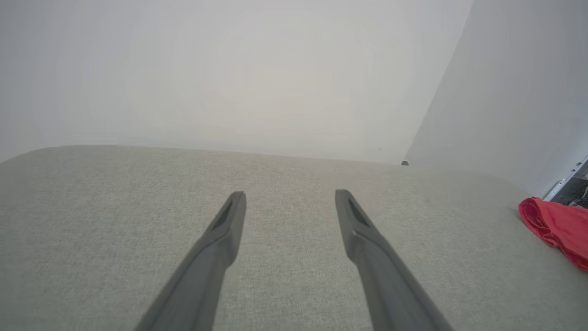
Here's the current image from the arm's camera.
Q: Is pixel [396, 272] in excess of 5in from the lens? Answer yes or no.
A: No.
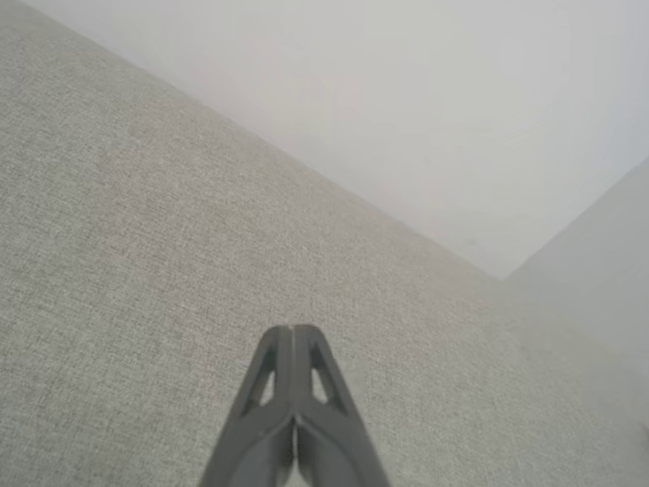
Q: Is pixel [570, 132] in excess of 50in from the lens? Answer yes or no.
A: No.
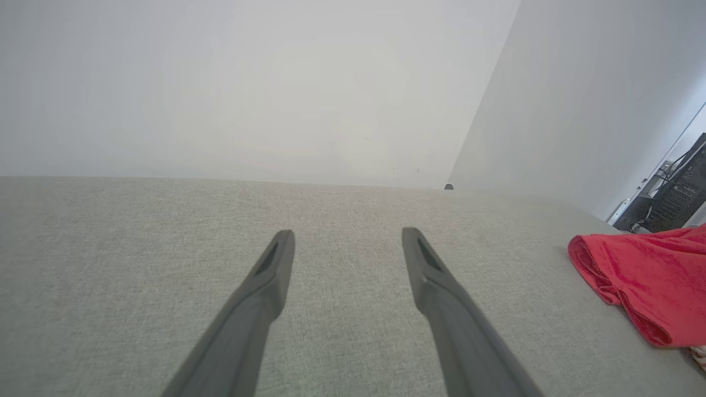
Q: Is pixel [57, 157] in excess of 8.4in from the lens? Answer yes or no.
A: Yes.
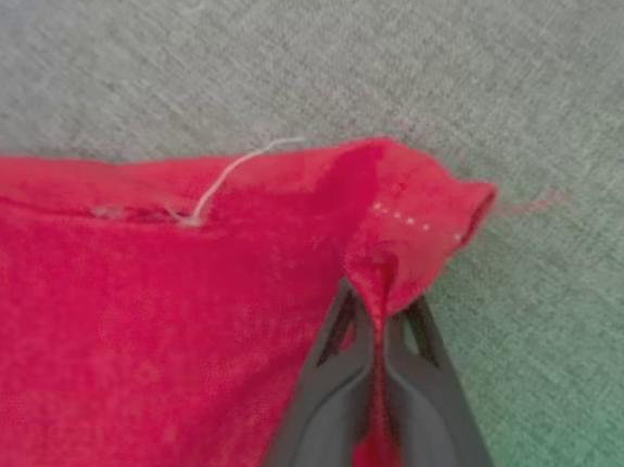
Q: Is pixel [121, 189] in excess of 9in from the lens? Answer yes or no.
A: No.
